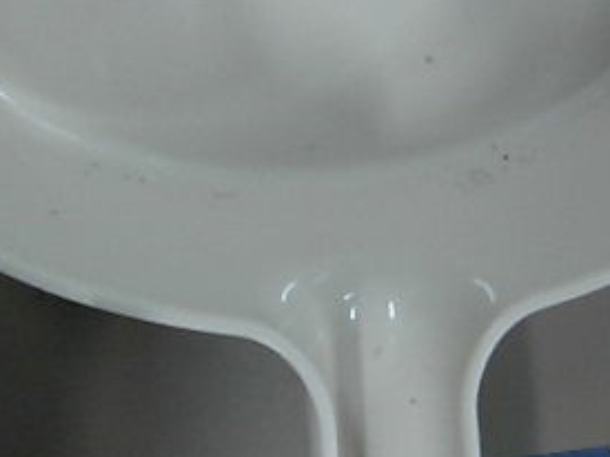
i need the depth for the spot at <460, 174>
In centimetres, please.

approx. 23.5 cm

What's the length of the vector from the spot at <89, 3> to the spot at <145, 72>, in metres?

approx. 0.019 m

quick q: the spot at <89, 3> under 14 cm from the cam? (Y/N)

N

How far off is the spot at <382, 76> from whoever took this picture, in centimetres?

approx. 23.6 cm

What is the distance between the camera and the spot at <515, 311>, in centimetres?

approx. 18.7 cm

